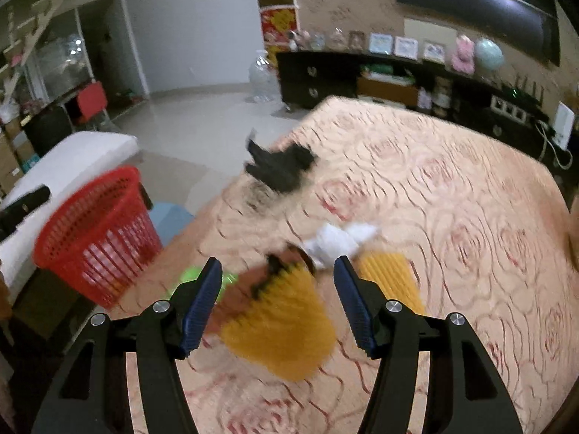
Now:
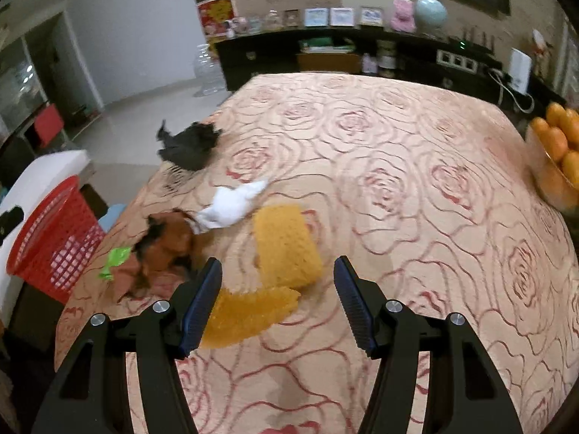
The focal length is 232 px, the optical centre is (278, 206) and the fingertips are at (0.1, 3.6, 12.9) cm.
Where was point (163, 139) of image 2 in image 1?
[254, 154]
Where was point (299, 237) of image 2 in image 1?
[406, 288]
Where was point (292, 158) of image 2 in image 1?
[387, 201]
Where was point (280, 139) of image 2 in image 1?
[372, 177]
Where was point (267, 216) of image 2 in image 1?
[378, 263]
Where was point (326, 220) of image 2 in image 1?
[423, 272]
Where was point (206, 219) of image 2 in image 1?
[314, 258]
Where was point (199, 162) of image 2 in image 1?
[289, 185]
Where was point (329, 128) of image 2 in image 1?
[416, 174]
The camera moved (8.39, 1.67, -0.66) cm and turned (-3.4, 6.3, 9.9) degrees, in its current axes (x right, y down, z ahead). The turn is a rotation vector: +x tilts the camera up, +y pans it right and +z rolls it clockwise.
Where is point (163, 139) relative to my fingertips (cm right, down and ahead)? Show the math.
Same point in image 1: (254, 154)
Lens distortion: too large to triangulate
Depth by eye ~ 26.4 cm
Right of the camera ~ -14.8 cm
Down from the camera ~ -8.6 cm
Offset = (right, down, depth) - fingertips = (-14.8, -8.6, 26.4) - (0.1, 3.6, 12.9) = (-14.9, -12.2, 13.5) cm
Between the fingers? no
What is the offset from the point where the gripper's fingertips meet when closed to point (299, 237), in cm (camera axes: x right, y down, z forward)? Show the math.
Same point in image 1: (406, 288)
Lens distortion: too large to triangulate
Depth by eye ~ 18.4 cm
Right of the camera = (x - centre x) * depth / focal length = (299 - 278) * 18.4 / 232 = 1.7 cm
Down from the camera = (y - centre y) * depth / focal length = (237 - 206) * 18.4 / 232 = 2.5 cm
Offset = (right, down, depth) - fingertips = (1.7, 2.5, 18.4) - (0.1, 3.6, 12.9) = (1.6, -1.1, 5.5) cm
Between the fingers? no
